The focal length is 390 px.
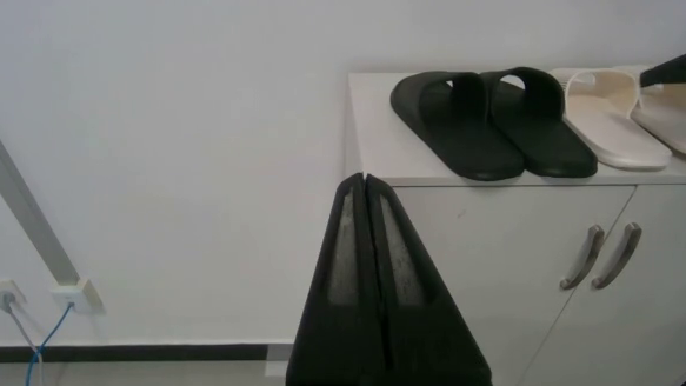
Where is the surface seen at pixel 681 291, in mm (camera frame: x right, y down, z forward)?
(350, 102, 402)

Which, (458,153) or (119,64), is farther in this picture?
(119,64)

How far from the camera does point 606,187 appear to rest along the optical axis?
1.028 ft

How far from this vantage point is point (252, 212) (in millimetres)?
603

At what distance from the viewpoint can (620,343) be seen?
45.4 centimetres

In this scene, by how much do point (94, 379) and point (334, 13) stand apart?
86.0 centimetres

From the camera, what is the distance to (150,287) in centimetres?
68.8

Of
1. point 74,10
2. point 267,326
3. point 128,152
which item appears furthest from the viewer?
point 267,326

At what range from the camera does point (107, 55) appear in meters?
0.459

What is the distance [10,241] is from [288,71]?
0.549m

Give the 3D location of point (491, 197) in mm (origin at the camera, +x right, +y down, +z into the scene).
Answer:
(116, 3, 306)

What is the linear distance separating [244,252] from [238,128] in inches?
9.02

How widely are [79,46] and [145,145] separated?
13.9cm

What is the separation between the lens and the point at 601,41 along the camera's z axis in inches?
19.74

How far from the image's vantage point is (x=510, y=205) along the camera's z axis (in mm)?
313

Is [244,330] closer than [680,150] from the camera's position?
No

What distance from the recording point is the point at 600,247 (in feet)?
1.132

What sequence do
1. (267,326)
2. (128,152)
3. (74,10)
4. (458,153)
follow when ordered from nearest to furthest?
(458,153) → (74,10) → (128,152) → (267,326)

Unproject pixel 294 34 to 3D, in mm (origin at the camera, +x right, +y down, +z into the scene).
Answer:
(-59, -189, 463)

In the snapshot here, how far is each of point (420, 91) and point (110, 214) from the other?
1.689 ft

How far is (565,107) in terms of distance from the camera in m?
0.381

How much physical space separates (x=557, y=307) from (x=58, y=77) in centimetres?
64.0

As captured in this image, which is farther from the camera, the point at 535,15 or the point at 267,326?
the point at 267,326
